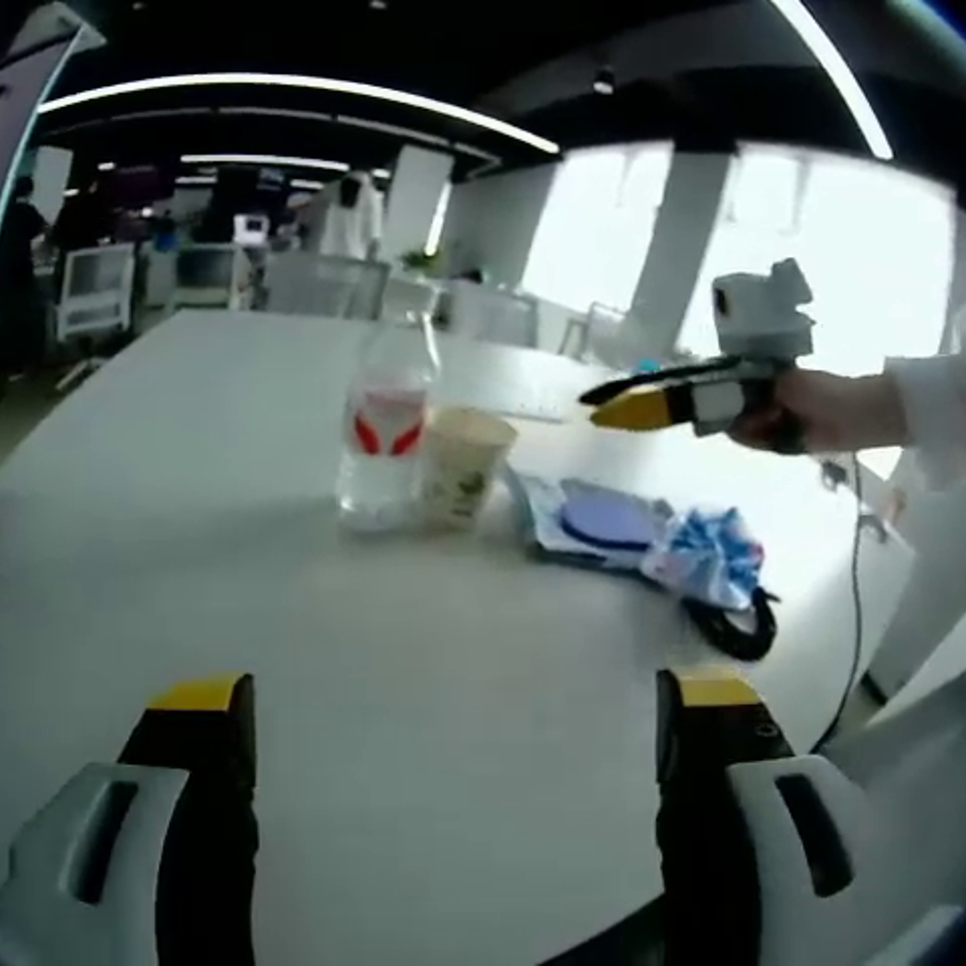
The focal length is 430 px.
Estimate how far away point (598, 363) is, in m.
1.898
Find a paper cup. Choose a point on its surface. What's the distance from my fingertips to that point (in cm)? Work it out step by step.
Where the fingertips would meet: pixel (434, 659), depth ≈ 12.4 cm
Paper cup: pixel (467, 441), depth ≈ 29.2 cm
Ahead = object depth − fingertip depth = 29.2 − 12.4 = 16.8 cm
Right of the fingertips ≈ 2.0 cm
Down from the fingertips ≈ -8.6 cm
Straight-line distance = √(ahead² + right² + down²) = √(16.8² + 2.0² + (-8.6)²) = 19.0 cm
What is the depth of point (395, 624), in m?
0.241
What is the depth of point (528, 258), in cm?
420.5
